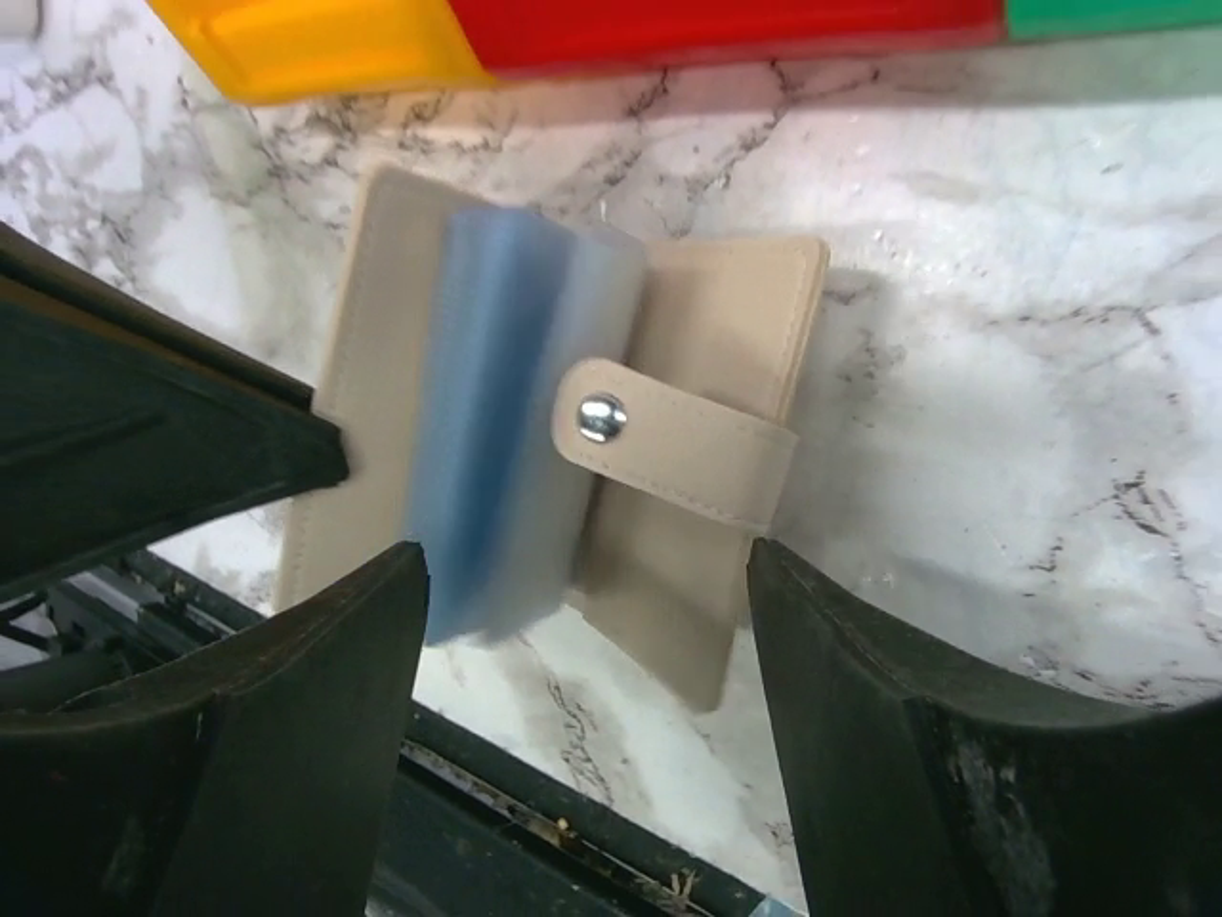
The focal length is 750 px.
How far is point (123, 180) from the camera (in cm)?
35.8
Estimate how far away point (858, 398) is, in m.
0.18
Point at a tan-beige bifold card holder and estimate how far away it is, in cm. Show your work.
Pixel: (558, 402)
Edges: (321, 376), (784, 480)
Span in pixels = sqrt((784 - 321)^2 + (480 - 376)^2) = 475 px
Real span ≈ 9.6 cm
Depth = focal length * real span / span in pixels = 750 * 9.6 / 475 = 15.2 cm
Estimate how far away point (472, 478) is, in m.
0.16
